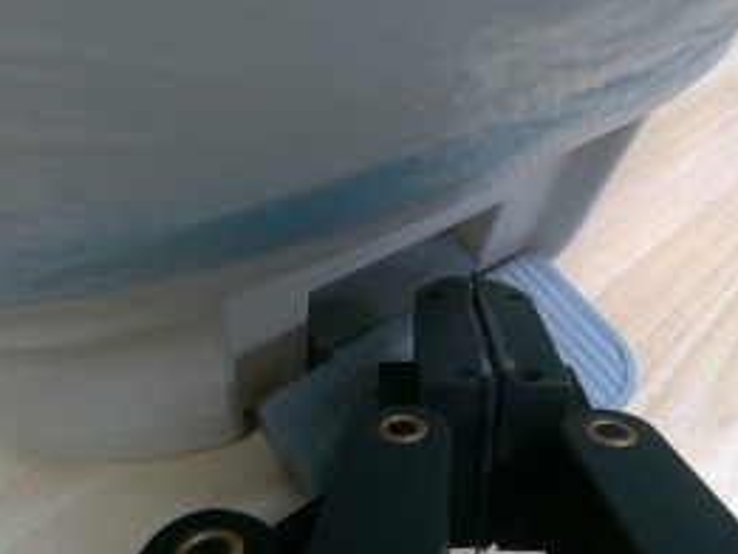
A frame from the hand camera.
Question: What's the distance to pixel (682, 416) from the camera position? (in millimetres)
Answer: 126 millimetres

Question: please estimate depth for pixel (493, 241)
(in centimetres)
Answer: 11.1 centimetres

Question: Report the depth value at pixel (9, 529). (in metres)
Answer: 0.105 metres

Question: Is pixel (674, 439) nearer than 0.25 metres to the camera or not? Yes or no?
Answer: yes

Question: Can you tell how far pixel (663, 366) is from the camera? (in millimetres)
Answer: 133 millimetres

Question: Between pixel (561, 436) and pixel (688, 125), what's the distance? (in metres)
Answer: 0.156 metres

